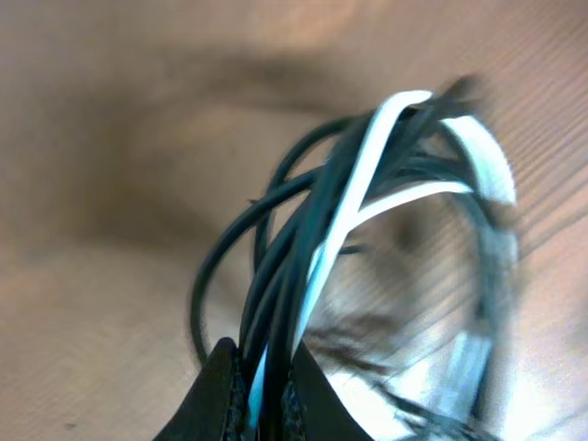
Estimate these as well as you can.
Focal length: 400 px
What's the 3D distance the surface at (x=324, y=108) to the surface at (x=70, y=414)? Roughly 8.3 inches.
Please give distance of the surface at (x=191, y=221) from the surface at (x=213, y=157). That's roughly 1.4 inches.
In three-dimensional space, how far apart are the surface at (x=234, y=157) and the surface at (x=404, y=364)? The distance is about 5.7 inches.
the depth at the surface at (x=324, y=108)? Close to 8.7 inches.
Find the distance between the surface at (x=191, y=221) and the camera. Approximately 8.2 inches.
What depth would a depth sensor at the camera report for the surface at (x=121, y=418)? Approximately 7.8 inches.
